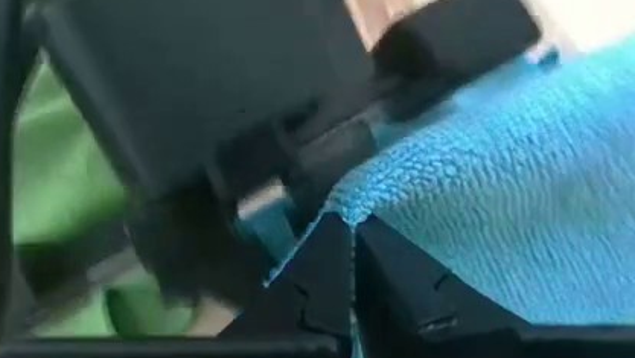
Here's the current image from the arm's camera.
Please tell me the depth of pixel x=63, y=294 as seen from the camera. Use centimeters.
13.0
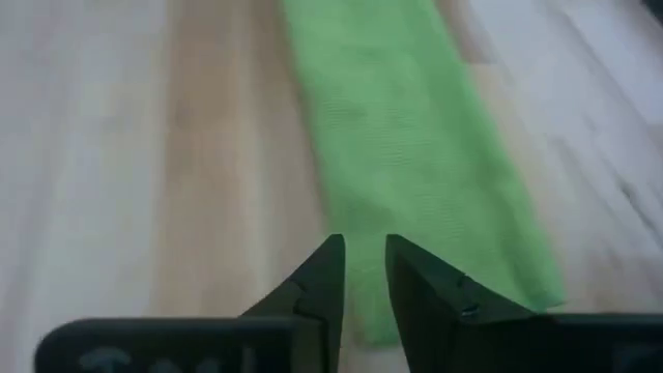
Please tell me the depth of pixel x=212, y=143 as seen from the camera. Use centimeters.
16.5
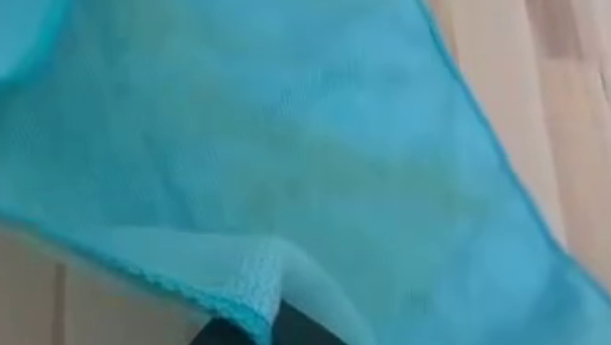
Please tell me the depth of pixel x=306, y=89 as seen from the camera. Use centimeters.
25.9
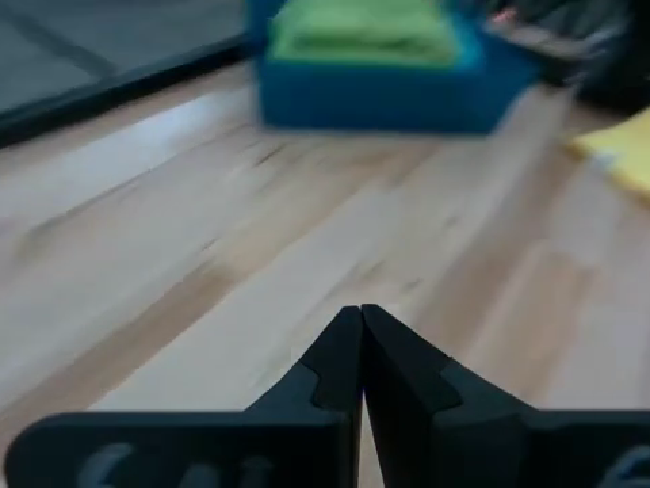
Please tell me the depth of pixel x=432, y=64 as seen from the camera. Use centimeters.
37.2
